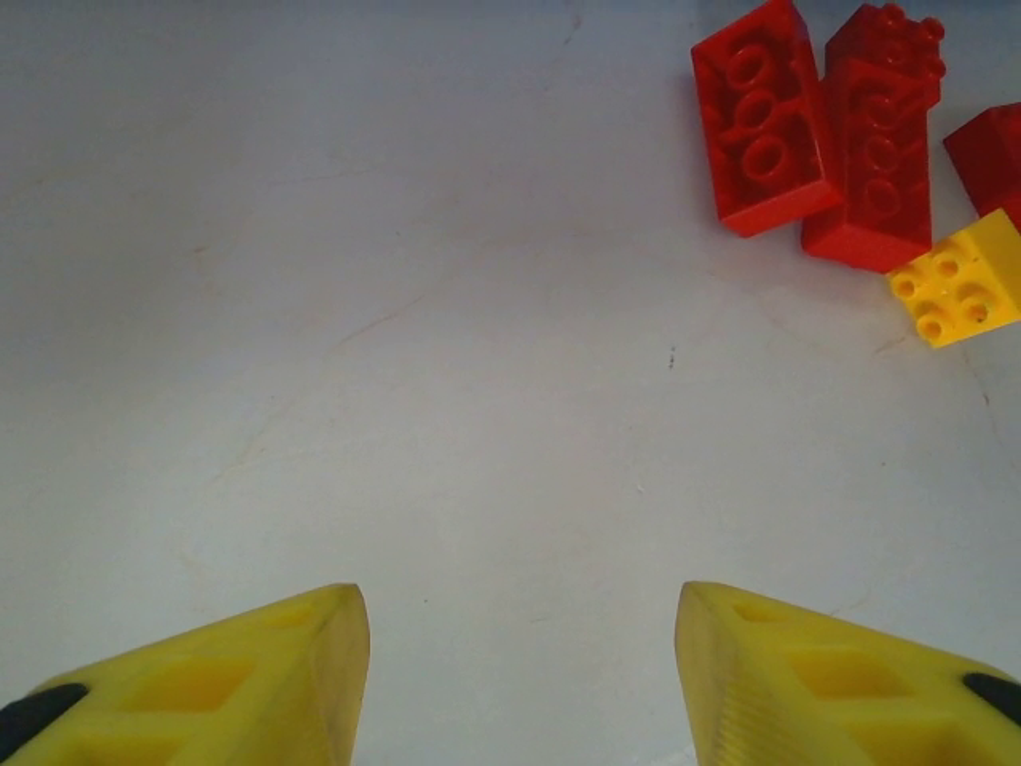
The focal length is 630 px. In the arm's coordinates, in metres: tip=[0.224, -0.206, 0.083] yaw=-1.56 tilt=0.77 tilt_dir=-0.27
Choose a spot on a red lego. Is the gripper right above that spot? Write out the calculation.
Red lego: at (756, 78)
Where the gripper would land: (452, 596)
Offset right in the picture ≈ 0.086 m
Offset up in the picture ≈ 0.148 m
Picture right, in the arm's axes = (cos(yaw), sin(yaw)) = (cos(-1.56), sin(-1.56)) = (0.011, -1.000)
Picture up, in the arm's axes = (-sin(yaw), cos(yaw)) = (1.000, 0.011)
Move = offset right × picture right + offset up × picture up = 0.086 × (0.011, -1.000) + 0.148 × (1.000, 0.011) = (0.149, -0.084) m
New position = tip + move = (0.224, -0.206) + (0.149, -0.084) = (0.373, -0.290) m
Distance to move = √(0.149² + (-0.084)²) = 0.171 m
Lined up (within 0.02 m)? 0.171 ≥ 0.02, so no
